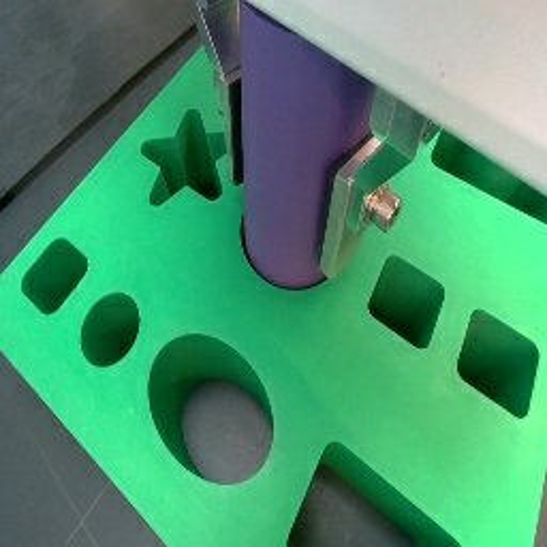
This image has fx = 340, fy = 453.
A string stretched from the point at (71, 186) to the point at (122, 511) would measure 7.2 in.
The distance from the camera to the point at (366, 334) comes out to 5.6 in.
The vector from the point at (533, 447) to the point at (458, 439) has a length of 1.0 in.
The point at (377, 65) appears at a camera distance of 2.7 in.
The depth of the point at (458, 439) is 4.9 in.
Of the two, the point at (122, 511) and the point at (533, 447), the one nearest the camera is the point at (533, 447).
